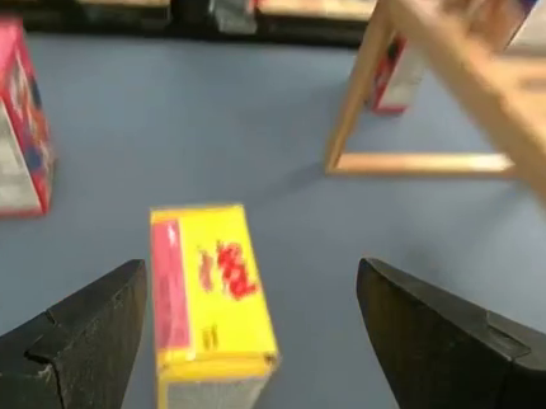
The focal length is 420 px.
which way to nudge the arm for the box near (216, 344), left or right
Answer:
Left
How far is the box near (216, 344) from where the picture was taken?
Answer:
0.142 m
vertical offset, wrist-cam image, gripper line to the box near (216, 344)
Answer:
0.036 m down
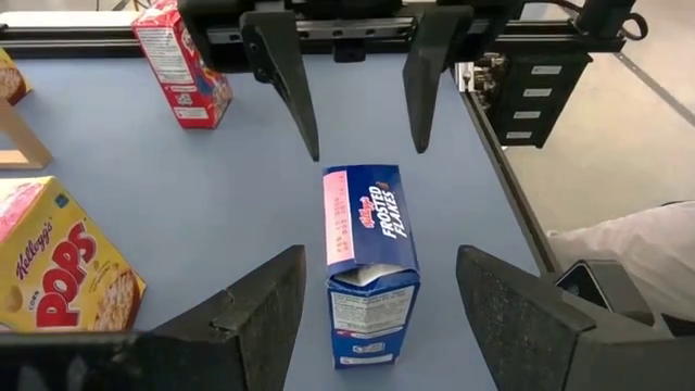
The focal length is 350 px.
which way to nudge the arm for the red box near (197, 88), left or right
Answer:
Left
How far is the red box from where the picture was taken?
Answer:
0.367 m
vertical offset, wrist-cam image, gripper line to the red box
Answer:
0.039 m up
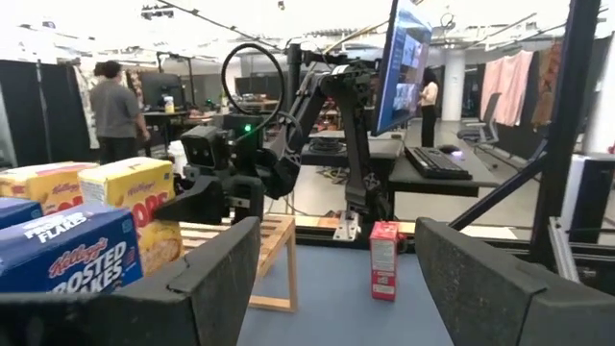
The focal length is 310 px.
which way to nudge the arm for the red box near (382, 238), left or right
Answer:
Right
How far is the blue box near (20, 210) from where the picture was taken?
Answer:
0.204 m
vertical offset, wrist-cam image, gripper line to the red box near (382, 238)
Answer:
0.221 m down
